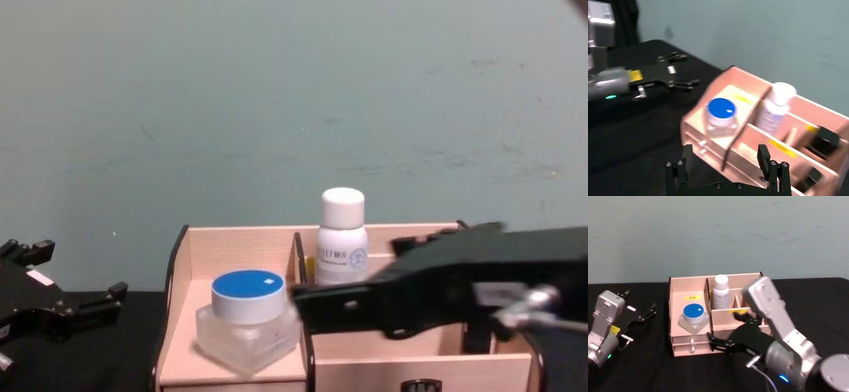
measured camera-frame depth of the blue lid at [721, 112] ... 28.0 cm
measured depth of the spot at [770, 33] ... 47.3 cm
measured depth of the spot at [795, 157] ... 28.1 cm
